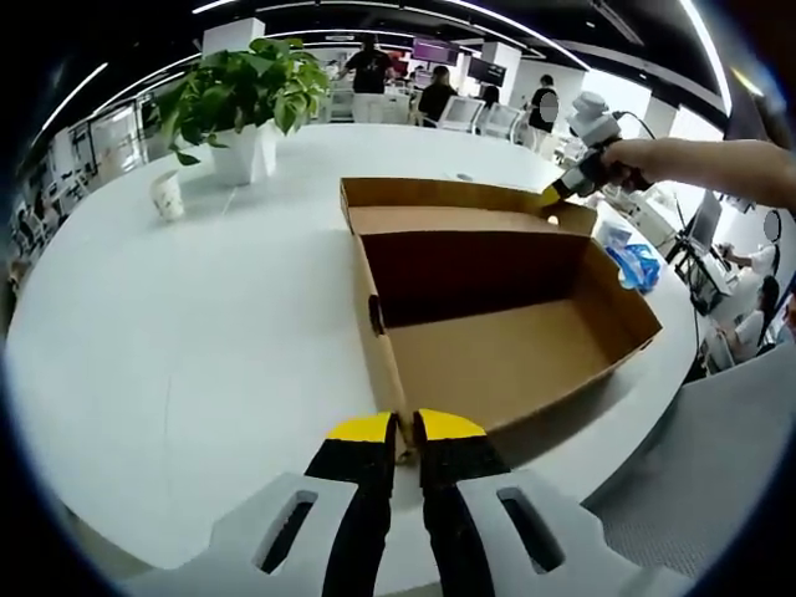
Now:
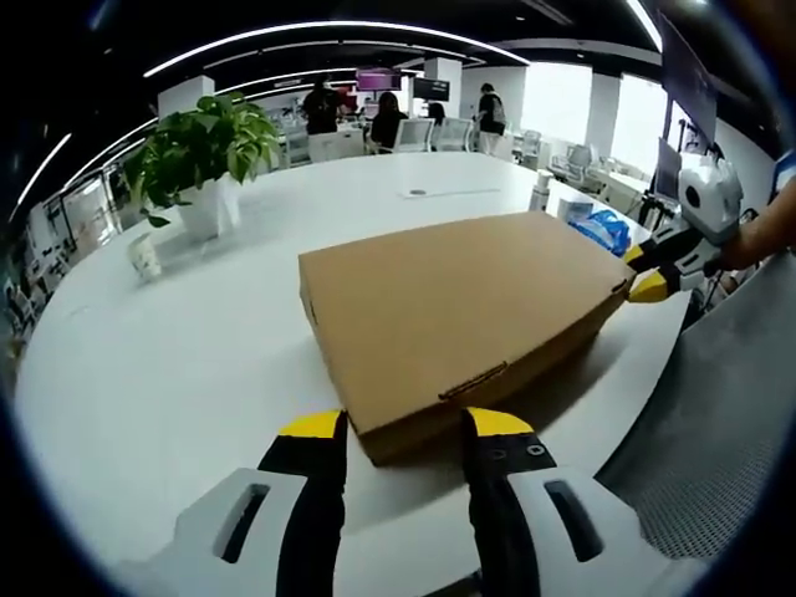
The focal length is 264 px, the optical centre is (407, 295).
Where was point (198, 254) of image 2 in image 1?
[226, 199]
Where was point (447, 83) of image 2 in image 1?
[503, 70]
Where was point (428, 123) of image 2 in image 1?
[478, 105]
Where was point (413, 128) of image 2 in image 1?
[462, 107]
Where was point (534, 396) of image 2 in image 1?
[544, 417]
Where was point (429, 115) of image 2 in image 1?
[480, 96]
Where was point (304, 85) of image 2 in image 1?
[355, 42]
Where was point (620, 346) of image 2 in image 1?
[628, 385]
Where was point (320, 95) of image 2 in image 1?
[370, 55]
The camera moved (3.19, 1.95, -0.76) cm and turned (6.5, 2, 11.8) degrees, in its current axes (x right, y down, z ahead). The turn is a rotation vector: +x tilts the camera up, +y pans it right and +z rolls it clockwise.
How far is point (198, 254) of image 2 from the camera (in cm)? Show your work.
Match in image 1: (226, 199)
Lens distortion: too large to triangulate
Depth by eye ≈ 39.0 cm
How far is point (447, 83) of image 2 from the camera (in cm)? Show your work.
Match in image 1: (503, 70)
Lens distortion: too large to triangulate
Depth by eye ≈ 305.5 cm
